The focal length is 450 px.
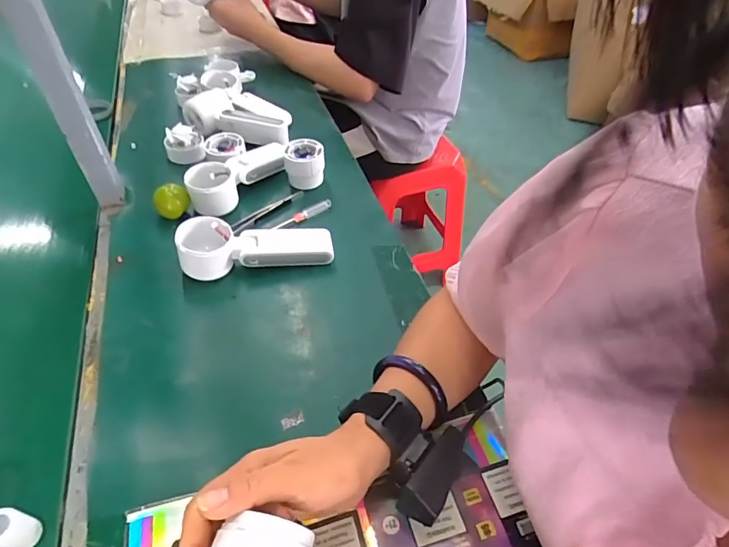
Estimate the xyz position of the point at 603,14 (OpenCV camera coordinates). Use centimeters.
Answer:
(99.2, -107.5, 184.9)

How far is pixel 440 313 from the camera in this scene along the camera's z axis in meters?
0.40

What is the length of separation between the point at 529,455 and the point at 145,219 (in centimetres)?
51.7

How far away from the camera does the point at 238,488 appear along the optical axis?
10.14 inches

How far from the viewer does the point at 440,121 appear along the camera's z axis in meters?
1.03

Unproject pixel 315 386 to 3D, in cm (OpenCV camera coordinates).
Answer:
(-4.6, 10.6, 41.8)

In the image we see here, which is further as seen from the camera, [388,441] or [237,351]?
[237,351]

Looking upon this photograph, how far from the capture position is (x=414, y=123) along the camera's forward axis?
1.01 meters

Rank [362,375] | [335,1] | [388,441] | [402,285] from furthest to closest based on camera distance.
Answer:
[335,1], [402,285], [362,375], [388,441]

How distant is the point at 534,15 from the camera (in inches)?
88.81

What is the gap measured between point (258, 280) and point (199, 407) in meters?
0.16

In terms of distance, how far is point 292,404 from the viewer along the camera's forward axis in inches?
15.94

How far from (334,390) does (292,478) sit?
14.9 cm

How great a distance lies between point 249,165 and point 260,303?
21.0cm

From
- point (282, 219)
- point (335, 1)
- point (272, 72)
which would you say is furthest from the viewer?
point (335, 1)

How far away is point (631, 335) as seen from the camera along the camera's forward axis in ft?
0.75

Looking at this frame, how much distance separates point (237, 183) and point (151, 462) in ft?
1.15

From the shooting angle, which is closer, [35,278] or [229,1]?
[35,278]

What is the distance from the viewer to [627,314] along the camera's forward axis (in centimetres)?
22.5

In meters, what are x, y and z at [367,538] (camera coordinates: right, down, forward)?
(0.002, 0.195, 0.329)

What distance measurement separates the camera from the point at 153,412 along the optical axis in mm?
396

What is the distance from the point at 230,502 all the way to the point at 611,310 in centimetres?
23.2

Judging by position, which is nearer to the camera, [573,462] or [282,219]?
[573,462]
